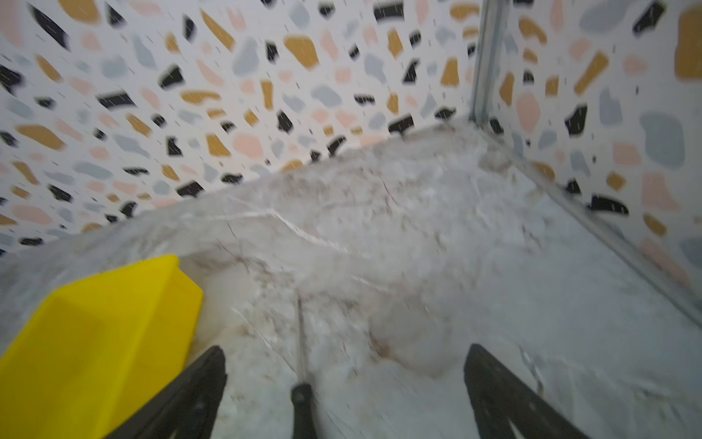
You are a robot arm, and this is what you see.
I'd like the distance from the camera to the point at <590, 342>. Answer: Seen from the camera, the point at <590, 342> lies at a depth of 223 mm.
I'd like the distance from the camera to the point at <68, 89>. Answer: Seen from the camera, the point at <68, 89> lies at a depth of 412 mm.
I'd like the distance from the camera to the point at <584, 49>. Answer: Seen from the camera, the point at <584, 49> lies at a depth of 322 mm.
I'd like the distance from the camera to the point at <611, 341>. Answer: Seen from the camera, the point at <611, 341> lies at a depth of 220 mm.
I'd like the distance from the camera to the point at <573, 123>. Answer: Seen from the camera, the point at <573, 123> lies at a depth of 359 mm.
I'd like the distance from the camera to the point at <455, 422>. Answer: Seen from the camera, the point at <455, 422> lies at a depth of 207 mm.
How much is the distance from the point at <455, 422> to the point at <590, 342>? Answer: The point at <590, 342> lies at a distance from the point at <455, 422> of about 142 mm.
